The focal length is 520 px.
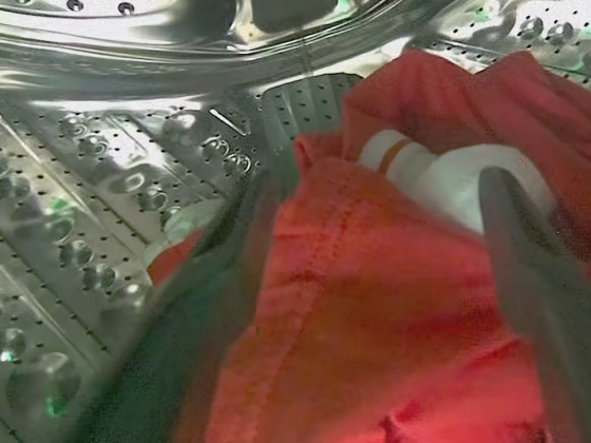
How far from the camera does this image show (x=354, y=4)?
0.331m

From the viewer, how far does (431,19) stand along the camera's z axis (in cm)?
31.5

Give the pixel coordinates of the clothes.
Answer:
[370, 314]

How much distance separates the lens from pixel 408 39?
0.322 metres

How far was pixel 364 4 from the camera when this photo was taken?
0.329m

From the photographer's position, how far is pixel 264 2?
326mm

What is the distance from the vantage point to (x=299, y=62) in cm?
34.0
